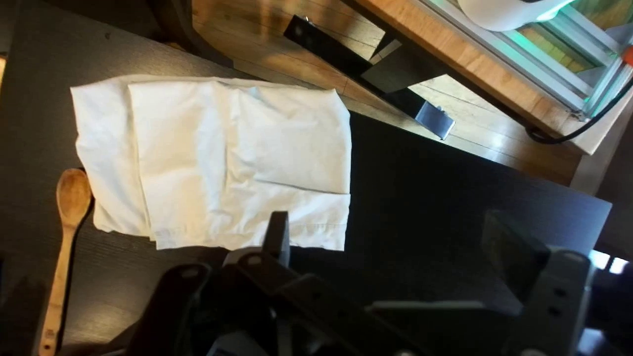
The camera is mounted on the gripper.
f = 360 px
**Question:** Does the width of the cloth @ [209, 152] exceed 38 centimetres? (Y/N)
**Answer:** N

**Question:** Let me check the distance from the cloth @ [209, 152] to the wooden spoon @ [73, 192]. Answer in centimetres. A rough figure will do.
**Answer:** approximately 21 centimetres

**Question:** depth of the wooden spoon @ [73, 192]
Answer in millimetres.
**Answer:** approximately 529 millimetres

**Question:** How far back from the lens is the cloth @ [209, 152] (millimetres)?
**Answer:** approximately 519 millimetres

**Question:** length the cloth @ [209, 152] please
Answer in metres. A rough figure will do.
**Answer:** approximately 0.37 metres

